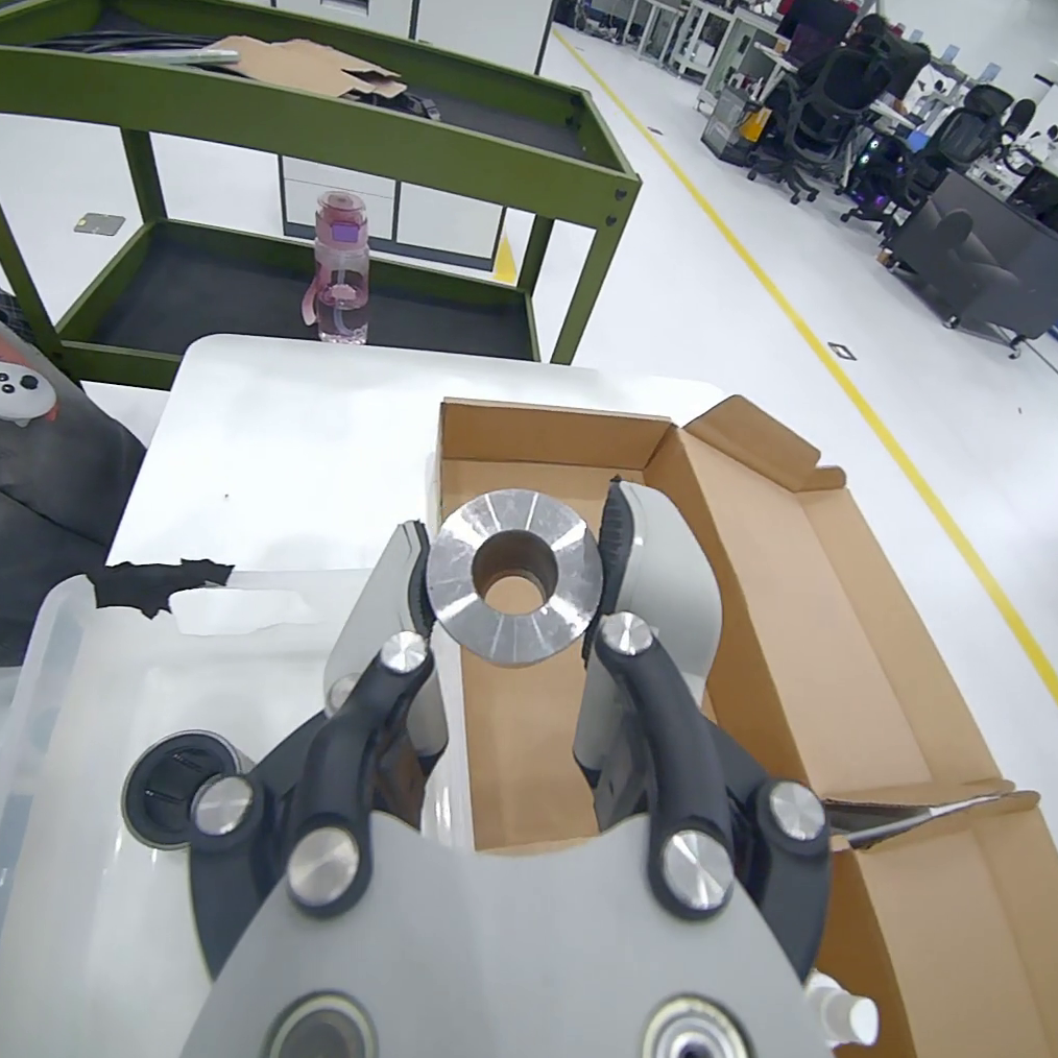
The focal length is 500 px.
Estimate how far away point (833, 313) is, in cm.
241.8
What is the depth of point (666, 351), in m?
1.805
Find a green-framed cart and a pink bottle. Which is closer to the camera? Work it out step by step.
Green-framed cart: pixel (245, 274), depth ~ 84.2 cm
Pink bottle: pixel (338, 293), depth ~ 74.0 cm
Depths: 74.0 < 84.2
Answer: pink bottle
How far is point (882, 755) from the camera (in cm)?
35.7
